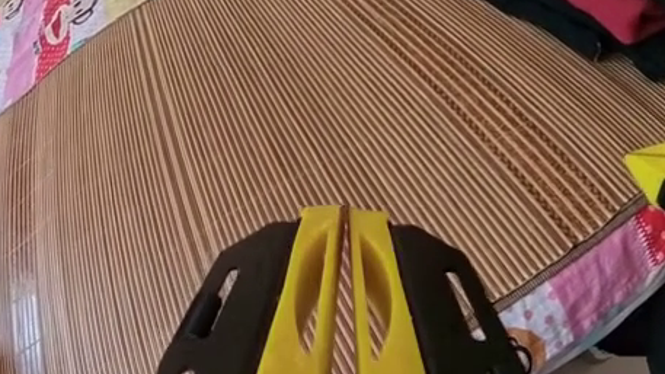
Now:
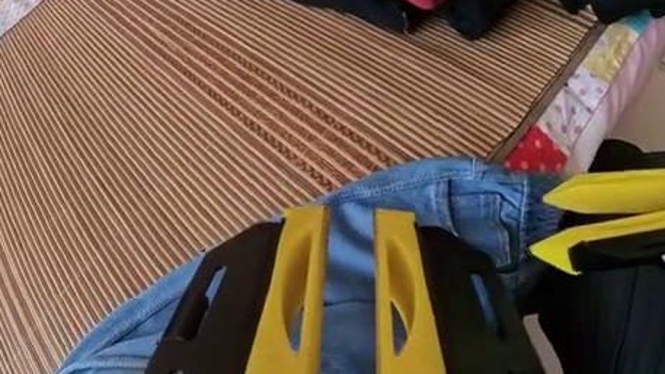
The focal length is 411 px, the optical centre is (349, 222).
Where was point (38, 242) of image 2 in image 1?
[223, 157]
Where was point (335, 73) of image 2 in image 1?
[532, 80]
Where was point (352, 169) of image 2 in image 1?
[539, 163]
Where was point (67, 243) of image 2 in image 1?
[255, 165]
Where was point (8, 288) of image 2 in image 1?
[179, 191]
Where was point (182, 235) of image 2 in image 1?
[375, 185]
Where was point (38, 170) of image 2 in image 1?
[232, 97]
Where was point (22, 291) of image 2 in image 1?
[195, 197]
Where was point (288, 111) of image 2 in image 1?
[488, 102]
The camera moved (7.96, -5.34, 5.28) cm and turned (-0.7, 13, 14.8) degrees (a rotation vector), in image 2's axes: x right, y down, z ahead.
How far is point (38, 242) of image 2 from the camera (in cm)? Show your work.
Match in image 1: (223, 157)
Lens distortion: too large to triangulate
Depth ≈ 40.2 cm
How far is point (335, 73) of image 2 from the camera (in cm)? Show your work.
Match in image 1: (532, 80)
Lens distortion: too large to triangulate
Depth ≈ 43.2 cm
